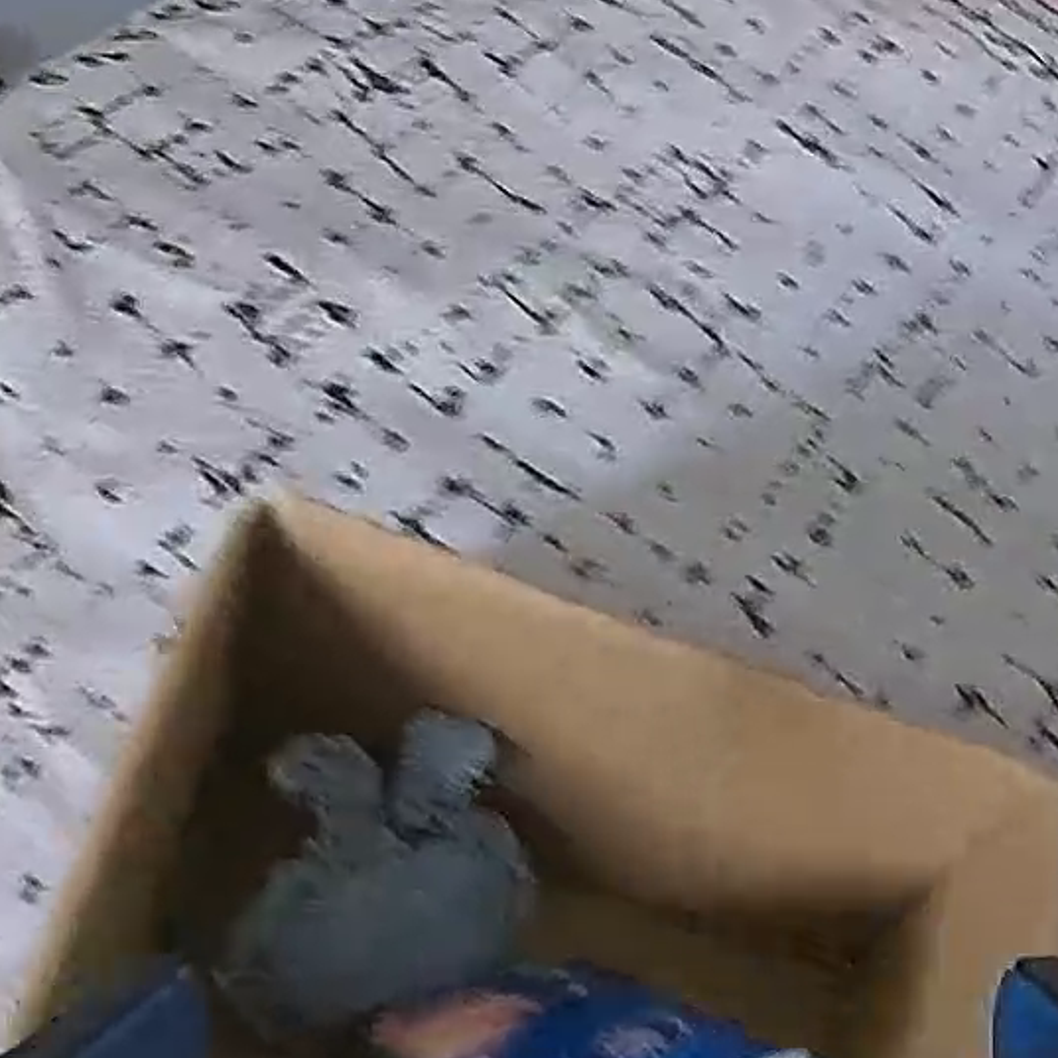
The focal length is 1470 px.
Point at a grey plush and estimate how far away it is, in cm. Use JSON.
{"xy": [404, 901], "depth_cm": 26.7}
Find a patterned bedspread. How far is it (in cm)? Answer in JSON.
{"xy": [623, 217], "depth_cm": 45.6}
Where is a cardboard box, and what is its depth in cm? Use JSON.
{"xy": [832, 875], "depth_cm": 29.0}
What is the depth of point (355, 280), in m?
0.40
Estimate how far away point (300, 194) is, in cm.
41.2
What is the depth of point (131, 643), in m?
0.33
